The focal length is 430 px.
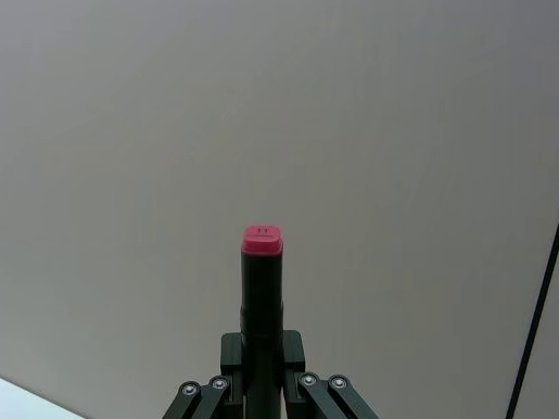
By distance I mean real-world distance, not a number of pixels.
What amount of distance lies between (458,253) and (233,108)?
0.192m

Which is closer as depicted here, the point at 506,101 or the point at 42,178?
the point at 506,101

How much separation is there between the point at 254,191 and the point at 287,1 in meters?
0.140

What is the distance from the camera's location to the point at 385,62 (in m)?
0.291

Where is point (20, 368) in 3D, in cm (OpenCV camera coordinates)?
(-28.7, 17.6, 44.7)

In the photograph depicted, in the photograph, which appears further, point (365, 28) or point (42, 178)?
point (42, 178)

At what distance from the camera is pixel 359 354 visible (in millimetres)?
317

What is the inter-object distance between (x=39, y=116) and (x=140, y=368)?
0.864 feet

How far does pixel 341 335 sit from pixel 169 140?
20.9cm

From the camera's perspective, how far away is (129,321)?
39.0 cm

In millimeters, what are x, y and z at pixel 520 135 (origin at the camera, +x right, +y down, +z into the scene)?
(146, -45, 269)

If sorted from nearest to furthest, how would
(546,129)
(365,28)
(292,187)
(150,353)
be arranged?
(546,129)
(365,28)
(292,187)
(150,353)

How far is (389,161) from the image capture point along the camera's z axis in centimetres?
29.7

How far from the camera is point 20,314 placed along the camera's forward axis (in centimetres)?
44.1

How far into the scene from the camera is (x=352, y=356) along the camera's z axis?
0.319 meters

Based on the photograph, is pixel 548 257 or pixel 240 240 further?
pixel 240 240

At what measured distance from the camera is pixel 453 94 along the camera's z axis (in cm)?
28.0

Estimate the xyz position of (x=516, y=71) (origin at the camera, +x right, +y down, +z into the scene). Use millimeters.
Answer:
(141, -83, 267)

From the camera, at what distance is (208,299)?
1.174ft

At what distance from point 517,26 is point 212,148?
0.716ft

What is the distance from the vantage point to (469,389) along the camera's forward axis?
0.293 m

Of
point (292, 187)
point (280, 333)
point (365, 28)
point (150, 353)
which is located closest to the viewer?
point (280, 333)

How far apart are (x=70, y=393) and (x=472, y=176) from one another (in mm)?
427
